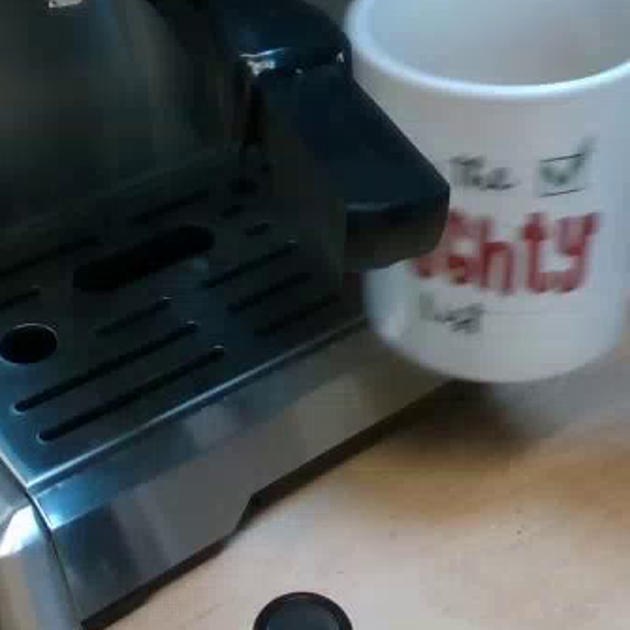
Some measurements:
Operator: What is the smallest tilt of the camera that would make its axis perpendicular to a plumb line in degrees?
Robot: 40
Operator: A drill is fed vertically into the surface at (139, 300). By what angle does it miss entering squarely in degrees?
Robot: 1
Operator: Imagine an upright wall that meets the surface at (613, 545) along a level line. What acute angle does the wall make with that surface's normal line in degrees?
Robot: 0
